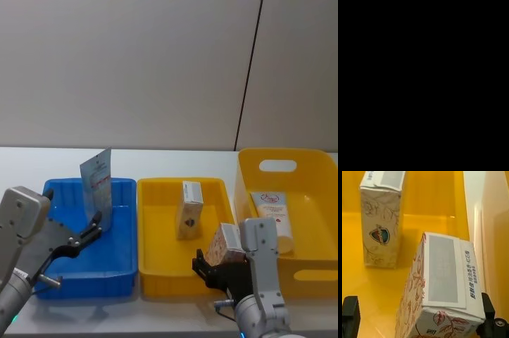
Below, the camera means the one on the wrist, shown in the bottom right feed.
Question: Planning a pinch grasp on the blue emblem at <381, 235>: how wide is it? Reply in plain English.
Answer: 1.7 centimeters or so.

